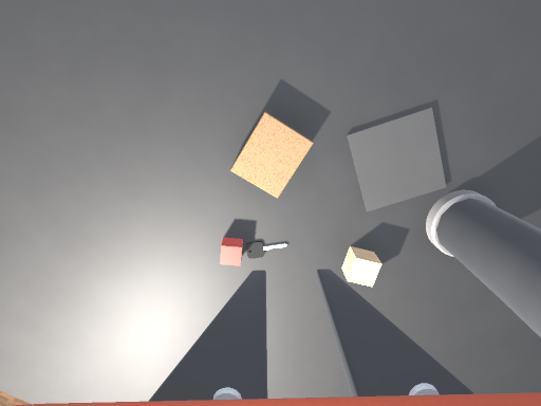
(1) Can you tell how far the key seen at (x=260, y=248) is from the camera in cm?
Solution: 47.8
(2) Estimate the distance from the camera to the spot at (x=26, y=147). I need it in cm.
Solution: 43.4
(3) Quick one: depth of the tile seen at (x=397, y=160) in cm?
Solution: 44.0
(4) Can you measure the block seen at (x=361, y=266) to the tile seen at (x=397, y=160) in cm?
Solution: 14.4
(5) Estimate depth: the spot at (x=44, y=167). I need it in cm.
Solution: 44.2
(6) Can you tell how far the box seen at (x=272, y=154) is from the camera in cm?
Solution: 41.7
